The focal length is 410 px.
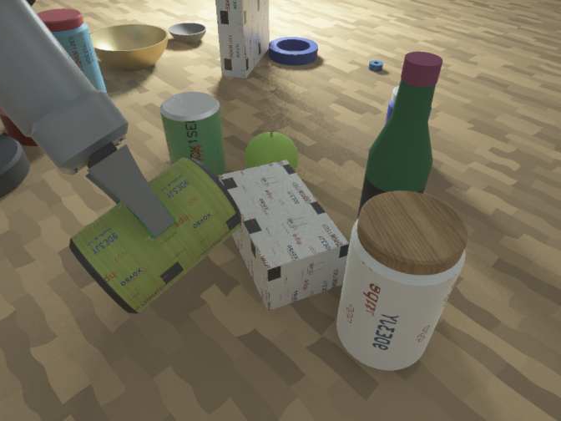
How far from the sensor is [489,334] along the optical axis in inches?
15.76

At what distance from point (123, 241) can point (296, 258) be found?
161 mm

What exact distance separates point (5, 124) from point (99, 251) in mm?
482

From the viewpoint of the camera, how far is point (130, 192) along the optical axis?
0.271 metres

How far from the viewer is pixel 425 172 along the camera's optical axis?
37.1cm

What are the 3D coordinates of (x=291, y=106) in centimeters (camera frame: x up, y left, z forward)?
(18.9, -2.1, 75.2)

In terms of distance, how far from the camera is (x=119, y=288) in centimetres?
28.2

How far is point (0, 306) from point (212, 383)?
0.237 metres

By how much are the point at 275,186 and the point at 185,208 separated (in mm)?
181

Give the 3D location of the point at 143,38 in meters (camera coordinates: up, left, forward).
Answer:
(0.375, 0.300, 0.913)

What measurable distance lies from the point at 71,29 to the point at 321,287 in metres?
0.557

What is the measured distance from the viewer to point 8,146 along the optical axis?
0.580 meters

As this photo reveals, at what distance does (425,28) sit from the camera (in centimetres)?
109.3

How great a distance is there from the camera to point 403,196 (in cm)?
32.9

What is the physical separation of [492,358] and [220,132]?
40.1 centimetres

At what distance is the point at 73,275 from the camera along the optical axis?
0.455m

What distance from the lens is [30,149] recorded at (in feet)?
2.096

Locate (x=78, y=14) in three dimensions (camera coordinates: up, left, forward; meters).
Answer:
(0.306, 0.315, 0.657)
